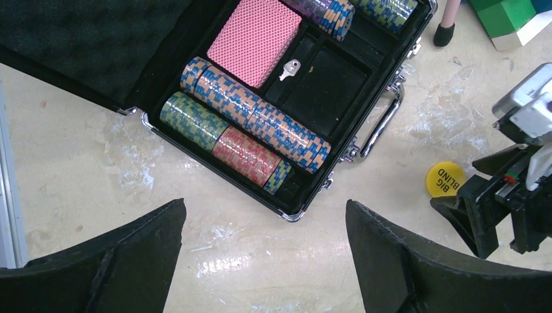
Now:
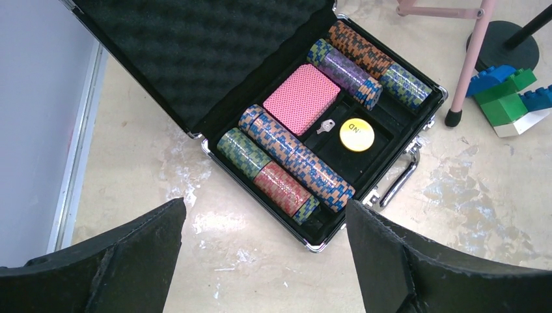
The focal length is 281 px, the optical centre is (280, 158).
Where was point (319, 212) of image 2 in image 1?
[294, 175]
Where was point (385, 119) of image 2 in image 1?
[360, 48]
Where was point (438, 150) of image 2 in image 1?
[426, 78]
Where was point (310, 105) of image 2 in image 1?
[266, 47]
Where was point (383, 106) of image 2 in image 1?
[357, 32]
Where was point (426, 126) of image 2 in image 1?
[411, 53]
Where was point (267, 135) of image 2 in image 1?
[217, 96]
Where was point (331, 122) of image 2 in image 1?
[296, 62]
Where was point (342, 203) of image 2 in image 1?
[316, 165]
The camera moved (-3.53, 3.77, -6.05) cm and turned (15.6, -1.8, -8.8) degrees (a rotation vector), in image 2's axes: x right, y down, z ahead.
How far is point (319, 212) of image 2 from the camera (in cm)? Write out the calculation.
In image 1: (294, 175)
Lens distortion: small
Without the rotation = (294, 175) rotated by (-15.6, 1.8, 8.8) degrees = (295, 258)
Parallax in y = 258 - 212 = 46 px
Pixels from centre = 258 - 158 = 100 px
Depth = (focal length * move down - pixels from centre * move ahead) / parallax = (281 * 3.77 - 100 * (-6.05)) / 46 = (1059.37 - (-605)) / 46 = 1664.37 / 46 = 36.2 cm
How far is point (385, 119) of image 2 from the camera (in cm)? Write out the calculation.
In image 1: (360, 48)
Lens distortion: small
Without the rotation = (360, 48) rotated by (-15.6, 1.8, 8.8) degrees = (374, 142)
Parallax in y = 142 - 119 = 23 px
Pixels from centre = 142 - 158 = -16 px
Depth = (focal length * move down - pixels from centre * move ahead) / parallax = (281 * 3.77 - (-16) * (-6.05)) / 23 = (1059.37 - 96.8) / 23 = 962.57 / 23 = 41.9 cm
